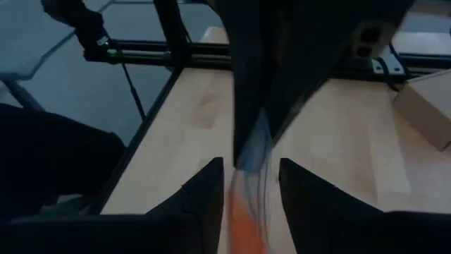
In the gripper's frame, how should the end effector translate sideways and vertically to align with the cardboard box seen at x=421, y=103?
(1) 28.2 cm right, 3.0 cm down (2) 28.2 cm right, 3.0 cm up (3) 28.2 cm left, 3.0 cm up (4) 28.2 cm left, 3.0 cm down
1
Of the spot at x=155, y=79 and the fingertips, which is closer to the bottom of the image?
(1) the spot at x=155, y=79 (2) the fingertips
2
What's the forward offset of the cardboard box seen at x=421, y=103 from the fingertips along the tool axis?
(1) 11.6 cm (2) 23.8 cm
2
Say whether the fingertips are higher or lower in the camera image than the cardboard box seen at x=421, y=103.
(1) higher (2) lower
2
